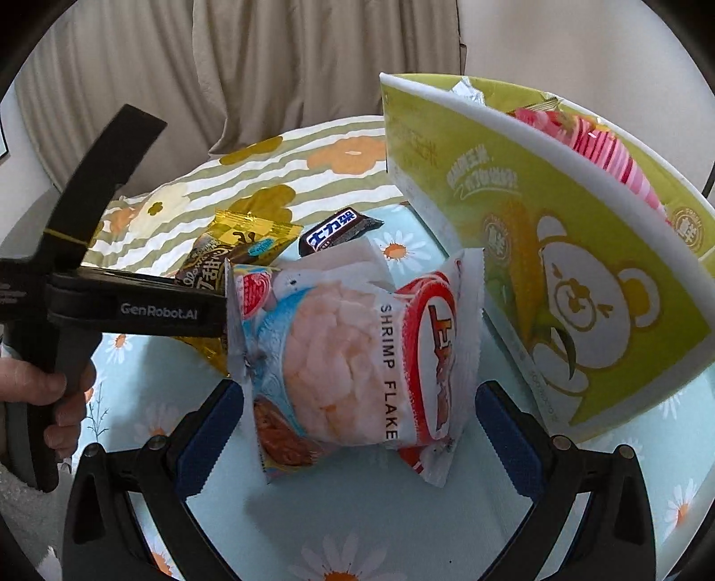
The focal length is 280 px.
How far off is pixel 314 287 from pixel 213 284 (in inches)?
3.42

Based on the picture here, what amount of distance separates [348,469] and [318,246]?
6.48 inches

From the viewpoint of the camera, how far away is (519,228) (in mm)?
106

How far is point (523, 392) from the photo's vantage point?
14.0cm

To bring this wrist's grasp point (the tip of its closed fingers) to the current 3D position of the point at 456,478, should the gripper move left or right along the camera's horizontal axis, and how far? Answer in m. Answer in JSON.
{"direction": "right", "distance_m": 0.052}

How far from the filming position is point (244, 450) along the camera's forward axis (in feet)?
0.46

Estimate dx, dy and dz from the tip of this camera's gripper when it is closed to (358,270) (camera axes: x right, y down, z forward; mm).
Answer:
(0, -59, 43)

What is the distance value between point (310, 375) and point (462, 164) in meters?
0.13

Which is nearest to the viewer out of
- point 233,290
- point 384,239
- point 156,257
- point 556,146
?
point 556,146

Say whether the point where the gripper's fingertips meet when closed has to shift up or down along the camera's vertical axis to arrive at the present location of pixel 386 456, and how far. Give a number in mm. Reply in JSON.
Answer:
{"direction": "down", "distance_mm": 45}

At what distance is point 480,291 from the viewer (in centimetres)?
10.1

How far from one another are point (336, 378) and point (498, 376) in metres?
0.11

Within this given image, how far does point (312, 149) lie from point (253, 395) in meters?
0.93

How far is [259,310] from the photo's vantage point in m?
0.11

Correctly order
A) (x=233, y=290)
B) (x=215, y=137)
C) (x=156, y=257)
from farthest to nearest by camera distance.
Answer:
(x=215, y=137), (x=156, y=257), (x=233, y=290)

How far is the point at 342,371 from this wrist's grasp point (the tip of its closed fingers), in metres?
0.04

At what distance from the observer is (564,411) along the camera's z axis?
10.5cm

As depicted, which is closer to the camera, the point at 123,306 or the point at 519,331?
the point at 123,306

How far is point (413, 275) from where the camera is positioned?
0.21m

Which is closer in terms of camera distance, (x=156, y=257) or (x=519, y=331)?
(x=519, y=331)

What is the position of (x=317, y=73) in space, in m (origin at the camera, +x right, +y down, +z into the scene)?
(-0.175, -1.023, 0.877)

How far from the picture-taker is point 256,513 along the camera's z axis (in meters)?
0.12

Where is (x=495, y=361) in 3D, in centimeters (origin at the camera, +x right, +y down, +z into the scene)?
(8.8, 3.6, 15.6)

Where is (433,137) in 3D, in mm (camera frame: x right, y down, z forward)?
(49, -109, 149)

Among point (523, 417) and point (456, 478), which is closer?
point (523, 417)

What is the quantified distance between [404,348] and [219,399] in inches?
2.78

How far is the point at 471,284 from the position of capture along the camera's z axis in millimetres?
104
